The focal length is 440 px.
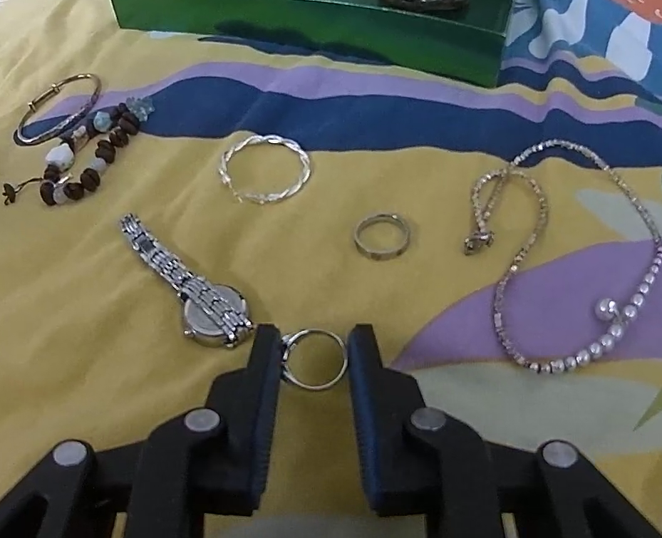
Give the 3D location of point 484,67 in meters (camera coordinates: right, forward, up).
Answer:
(0.083, 0.206, 0.106)

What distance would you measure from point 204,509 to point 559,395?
0.10 m

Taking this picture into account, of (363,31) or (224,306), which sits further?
(363,31)

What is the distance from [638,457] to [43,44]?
1.621 feet

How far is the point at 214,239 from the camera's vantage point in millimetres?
165

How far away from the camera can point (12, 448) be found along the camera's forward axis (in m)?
0.11

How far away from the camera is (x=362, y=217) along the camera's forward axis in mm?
166

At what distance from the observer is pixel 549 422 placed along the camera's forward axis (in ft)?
0.36

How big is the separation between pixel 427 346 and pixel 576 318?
52 mm

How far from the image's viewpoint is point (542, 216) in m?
0.15

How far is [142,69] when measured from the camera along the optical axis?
0.810 feet

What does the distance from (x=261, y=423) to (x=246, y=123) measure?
0.16 m

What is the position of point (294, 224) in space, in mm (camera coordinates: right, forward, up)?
(-14, 167, 17)

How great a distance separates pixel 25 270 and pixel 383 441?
0.557 ft

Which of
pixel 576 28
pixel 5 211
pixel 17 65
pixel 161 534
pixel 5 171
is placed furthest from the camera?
pixel 17 65

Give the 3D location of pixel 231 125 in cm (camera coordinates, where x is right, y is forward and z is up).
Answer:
(-4.9, 20.2, 7.0)

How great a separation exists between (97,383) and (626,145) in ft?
0.79

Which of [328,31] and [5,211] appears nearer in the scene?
[5,211]

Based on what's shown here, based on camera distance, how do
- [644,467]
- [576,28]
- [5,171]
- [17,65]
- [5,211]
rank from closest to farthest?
[644,467]
[5,211]
[5,171]
[576,28]
[17,65]

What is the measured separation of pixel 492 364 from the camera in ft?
0.40

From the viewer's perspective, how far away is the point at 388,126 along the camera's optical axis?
0.640ft

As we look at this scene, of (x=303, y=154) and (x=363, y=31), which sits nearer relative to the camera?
(x=303, y=154)

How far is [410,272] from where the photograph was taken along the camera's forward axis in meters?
0.15
